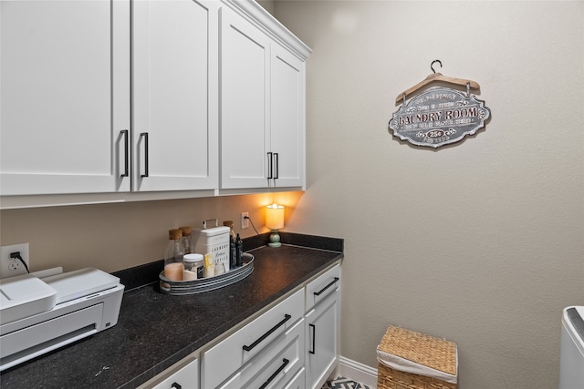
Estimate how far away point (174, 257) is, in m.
1.38
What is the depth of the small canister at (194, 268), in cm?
131.0
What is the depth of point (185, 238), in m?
1.46
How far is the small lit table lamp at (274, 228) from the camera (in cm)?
213.9
